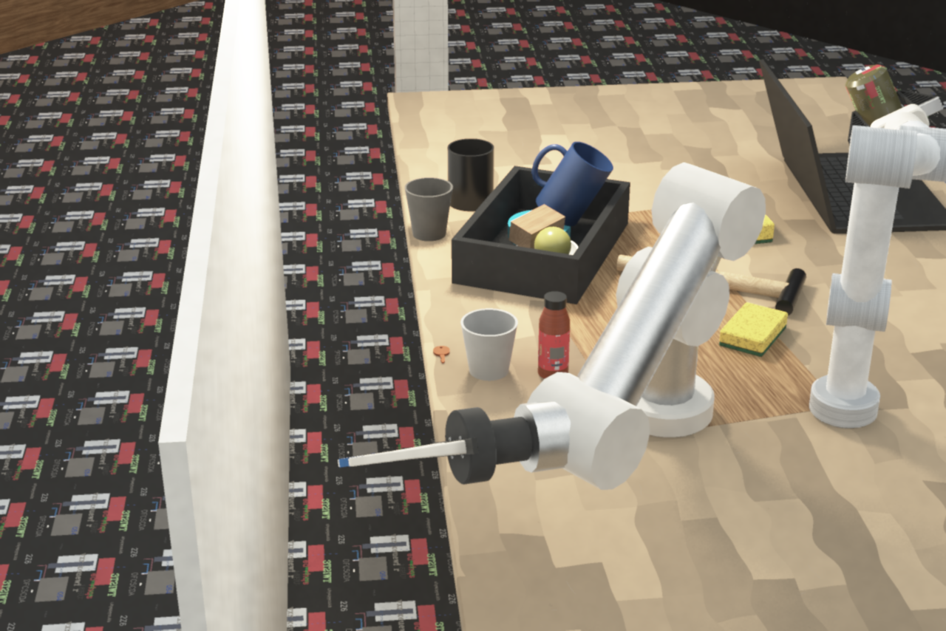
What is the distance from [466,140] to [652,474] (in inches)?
34.67

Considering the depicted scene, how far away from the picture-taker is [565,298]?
1.976 metres

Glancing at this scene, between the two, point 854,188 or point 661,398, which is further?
point 661,398

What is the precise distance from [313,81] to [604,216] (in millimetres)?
2790

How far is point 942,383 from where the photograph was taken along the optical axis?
201.3 cm

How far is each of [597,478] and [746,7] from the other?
4181 millimetres

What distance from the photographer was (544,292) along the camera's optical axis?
7.281ft

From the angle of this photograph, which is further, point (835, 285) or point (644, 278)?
point (835, 285)

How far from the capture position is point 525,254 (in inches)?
86.60

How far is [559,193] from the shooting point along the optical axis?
7.710ft

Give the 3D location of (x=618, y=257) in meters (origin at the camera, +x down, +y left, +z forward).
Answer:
(-0.090, -0.226, 2.292)

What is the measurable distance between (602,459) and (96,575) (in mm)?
1403

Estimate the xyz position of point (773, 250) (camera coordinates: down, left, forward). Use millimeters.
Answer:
(-105, -481, 2370)

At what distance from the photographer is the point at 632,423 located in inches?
62.49

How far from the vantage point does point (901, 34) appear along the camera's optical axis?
505.9 centimetres

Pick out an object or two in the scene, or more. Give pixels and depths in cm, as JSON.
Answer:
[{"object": "block", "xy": [533, 225], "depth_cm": 229.0}, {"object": "laptop", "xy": [809, 176], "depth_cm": 245.8}]

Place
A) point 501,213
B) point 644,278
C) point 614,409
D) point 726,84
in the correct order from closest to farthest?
point 614,409
point 644,278
point 501,213
point 726,84

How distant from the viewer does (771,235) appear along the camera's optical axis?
238.7 centimetres
